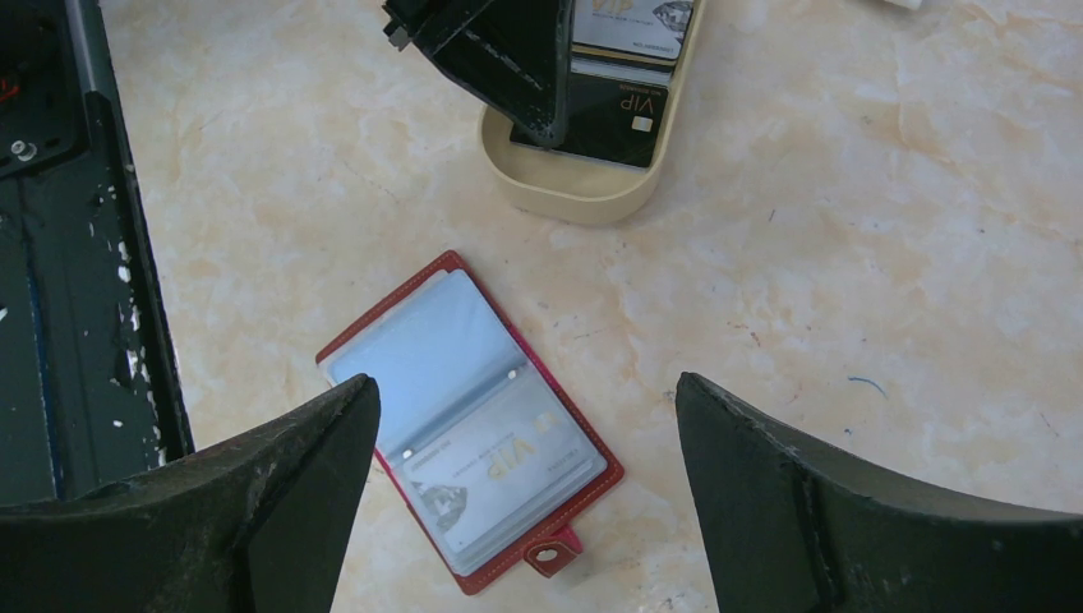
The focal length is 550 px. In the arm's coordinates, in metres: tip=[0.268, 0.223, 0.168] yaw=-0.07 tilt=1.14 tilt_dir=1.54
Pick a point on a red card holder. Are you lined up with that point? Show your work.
Red card holder: pixel (547, 548)
Going straight down, the gripper lands at: (555, 423)
Error right in the image ≈ -0.002 m
Error up in the image ≈ -0.057 m
Image right, in the arm's axes = (cos(yaw), sin(yaw)) = (cos(-0.07), sin(-0.07)) = (0.998, -0.070)
Image up, in the arm's axes = (-sin(yaw), cos(yaw)) = (0.070, 0.998)
Move = error right * image right + error up * image up = -0.002 * (0.998, -0.070) + (-0.057) * (0.070, 0.998) = (-0.006, -0.057) m
Goal = tip + move = (0.268, 0.223) + (-0.006, -0.057) = (0.262, 0.166) m
Length of the move = sqrt((-0.006)^2 + (-0.057)^2) = 0.057 m
Lined up (within 0.02 m)? 0.057 >= 0.02, so no
